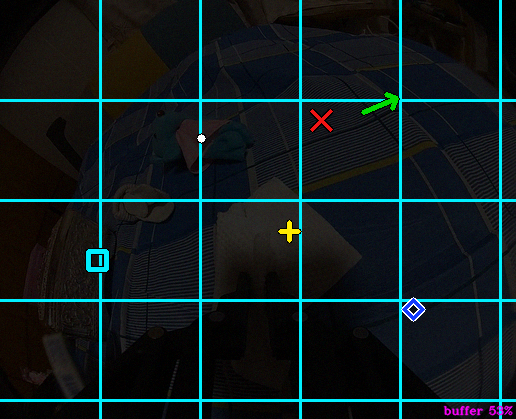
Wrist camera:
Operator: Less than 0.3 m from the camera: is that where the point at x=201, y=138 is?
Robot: Yes.
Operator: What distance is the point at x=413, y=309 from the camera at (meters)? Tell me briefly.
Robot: Roughly 0.078 m.
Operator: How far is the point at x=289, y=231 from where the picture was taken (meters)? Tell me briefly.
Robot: Depth: 0.131 m.
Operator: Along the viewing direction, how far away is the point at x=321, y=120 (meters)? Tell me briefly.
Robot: The depth is 0.166 m.
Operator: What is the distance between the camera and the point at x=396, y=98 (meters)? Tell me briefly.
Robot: About 0.138 m from the camera.
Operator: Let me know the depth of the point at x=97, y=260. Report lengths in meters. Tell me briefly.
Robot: About 0.203 m from the camera.
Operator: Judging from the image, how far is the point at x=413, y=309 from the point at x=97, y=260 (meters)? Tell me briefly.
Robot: approx 0.330 m
